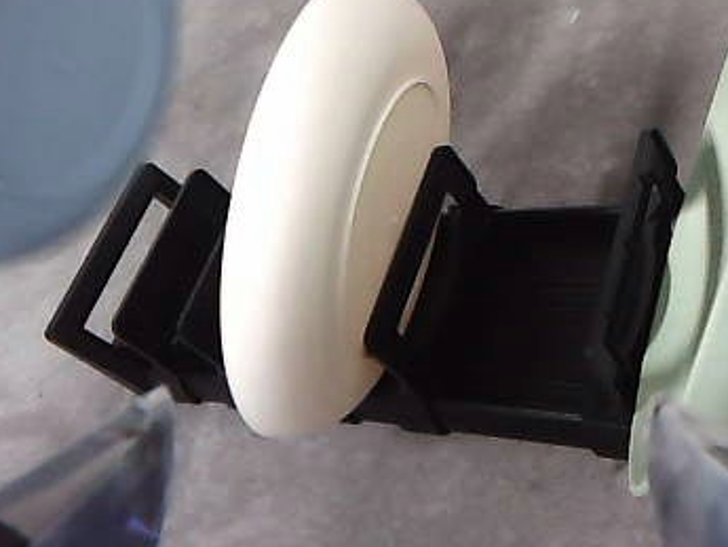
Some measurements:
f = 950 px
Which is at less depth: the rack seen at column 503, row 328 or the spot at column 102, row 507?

spot at column 102, row 507

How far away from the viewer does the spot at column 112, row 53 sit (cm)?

36.1

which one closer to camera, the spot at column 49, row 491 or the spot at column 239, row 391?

spot at column 49, row 491

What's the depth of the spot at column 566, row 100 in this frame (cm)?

51.2

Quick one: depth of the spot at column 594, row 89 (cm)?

50.5

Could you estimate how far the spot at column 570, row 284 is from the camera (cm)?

44.2

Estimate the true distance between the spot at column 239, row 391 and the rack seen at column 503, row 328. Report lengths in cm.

15.5

